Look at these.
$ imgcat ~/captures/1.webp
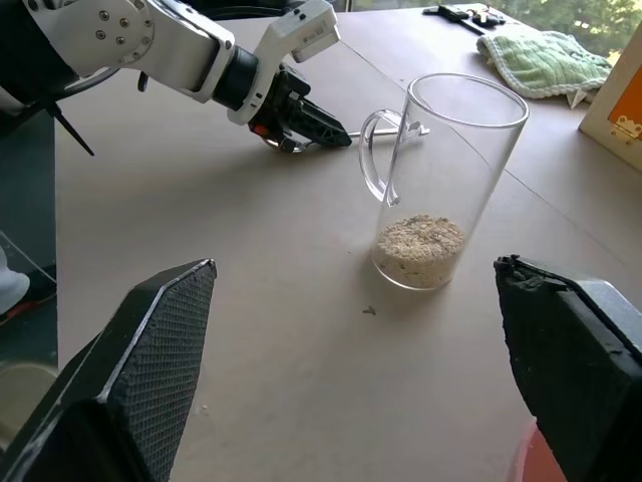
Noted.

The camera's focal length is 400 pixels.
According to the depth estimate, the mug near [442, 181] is nine inches from the camera.
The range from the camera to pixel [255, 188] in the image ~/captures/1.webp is thirteen inches.
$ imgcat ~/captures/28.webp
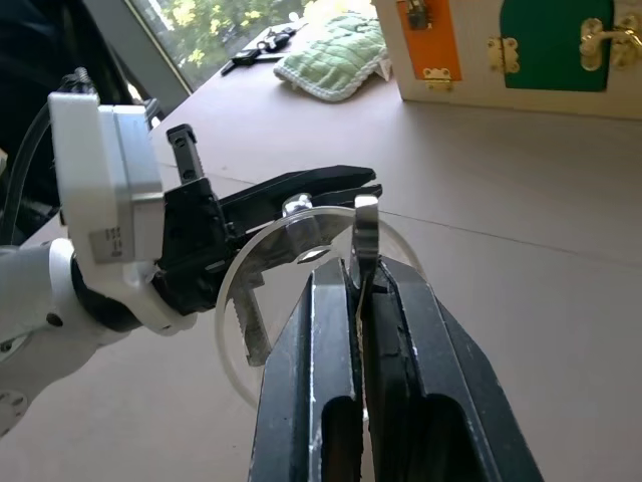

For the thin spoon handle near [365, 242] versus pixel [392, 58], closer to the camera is the thin spoon handle near [365, 242].
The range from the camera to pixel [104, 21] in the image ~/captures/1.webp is ten inches.
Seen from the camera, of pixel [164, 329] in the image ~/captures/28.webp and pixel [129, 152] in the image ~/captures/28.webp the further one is pixel [164, 329] in the image ~/captures/28.webp.
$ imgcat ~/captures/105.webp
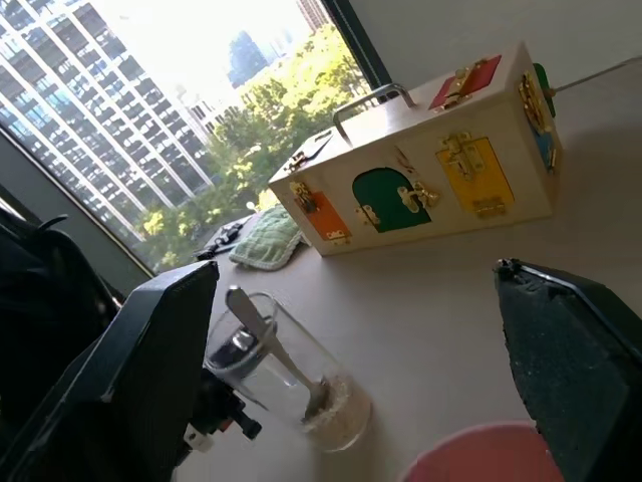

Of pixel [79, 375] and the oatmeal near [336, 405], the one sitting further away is the oatmeal near [336, 405].
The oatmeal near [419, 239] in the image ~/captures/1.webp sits ten inches from the camera.
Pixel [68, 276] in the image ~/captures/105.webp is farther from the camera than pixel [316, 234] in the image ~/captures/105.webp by fifteen inches.
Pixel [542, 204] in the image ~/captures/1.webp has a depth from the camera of fourteen inches.
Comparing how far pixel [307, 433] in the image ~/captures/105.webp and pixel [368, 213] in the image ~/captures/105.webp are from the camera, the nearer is pixel [307, 433] in the image ~/captures/105.webp.
